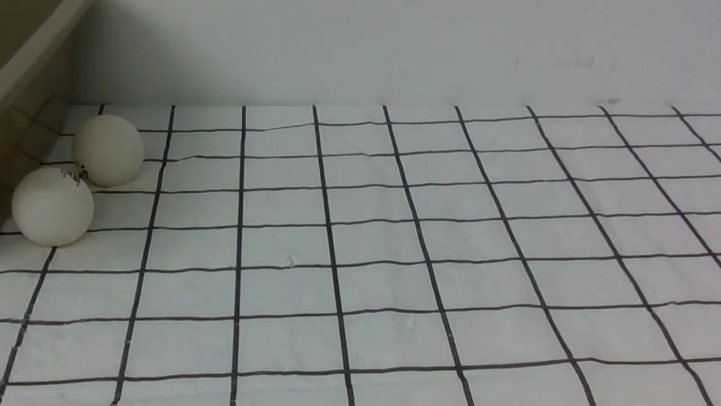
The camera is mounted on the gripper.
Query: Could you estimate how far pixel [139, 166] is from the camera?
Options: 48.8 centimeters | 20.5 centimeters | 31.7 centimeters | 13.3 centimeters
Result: 48.8 centimeters
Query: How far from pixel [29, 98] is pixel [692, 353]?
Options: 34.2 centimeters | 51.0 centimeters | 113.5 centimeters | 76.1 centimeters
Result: 34.2 centimeters
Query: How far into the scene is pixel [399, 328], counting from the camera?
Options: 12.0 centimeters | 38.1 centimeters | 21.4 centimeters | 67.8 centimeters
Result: 38.1 centimeters
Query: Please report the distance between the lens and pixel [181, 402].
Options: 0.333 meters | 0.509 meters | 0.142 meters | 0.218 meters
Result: 0.333 meters
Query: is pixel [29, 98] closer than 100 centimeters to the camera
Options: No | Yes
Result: Yes
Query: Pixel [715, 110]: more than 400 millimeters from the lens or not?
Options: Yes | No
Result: Yes
